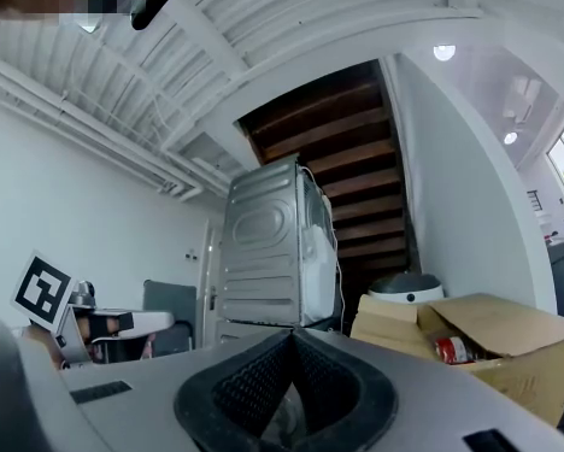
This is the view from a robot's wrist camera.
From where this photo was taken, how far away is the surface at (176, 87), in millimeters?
Roughly 1251mm.
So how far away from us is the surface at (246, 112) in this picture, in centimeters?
The depth is 132.7cm.
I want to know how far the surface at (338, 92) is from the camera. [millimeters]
Around 1197mm.
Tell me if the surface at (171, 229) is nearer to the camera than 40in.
no
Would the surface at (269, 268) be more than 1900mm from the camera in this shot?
no
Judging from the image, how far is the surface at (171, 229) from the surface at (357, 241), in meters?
Just about 2.173m.
